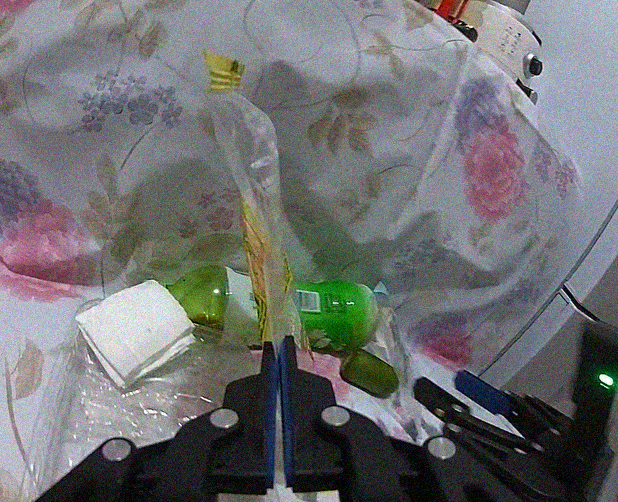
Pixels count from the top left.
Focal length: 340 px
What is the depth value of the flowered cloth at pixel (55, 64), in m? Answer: 0.163 m
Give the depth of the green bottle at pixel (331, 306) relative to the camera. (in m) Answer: 0.292 m
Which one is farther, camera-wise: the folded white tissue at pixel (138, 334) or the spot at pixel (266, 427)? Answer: the folded white tissue at pixel (138, 334)
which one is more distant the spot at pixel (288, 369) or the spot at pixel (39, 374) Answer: the spot at pixel (39, 374)
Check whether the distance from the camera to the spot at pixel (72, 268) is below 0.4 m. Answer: yes
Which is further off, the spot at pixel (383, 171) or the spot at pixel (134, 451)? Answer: the spot at pixel (383, 171)
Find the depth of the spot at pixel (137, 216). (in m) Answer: 0.231 m
